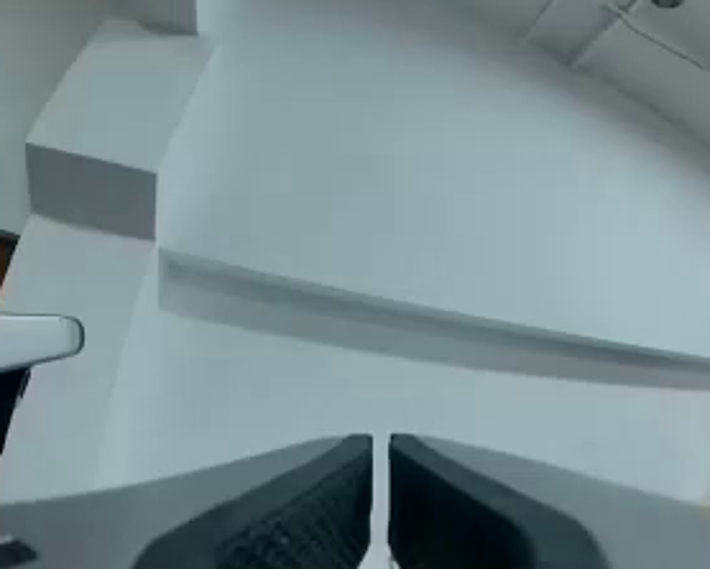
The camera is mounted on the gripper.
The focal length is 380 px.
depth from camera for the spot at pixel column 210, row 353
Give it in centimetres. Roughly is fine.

117 cm

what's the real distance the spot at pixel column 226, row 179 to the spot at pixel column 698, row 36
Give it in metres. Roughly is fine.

2.74 m

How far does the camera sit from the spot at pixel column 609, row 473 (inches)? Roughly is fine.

54 in

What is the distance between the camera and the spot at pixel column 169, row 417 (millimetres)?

1090 mm

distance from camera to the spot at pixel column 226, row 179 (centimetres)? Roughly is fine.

115 cm

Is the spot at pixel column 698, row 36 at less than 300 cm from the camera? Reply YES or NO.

YES

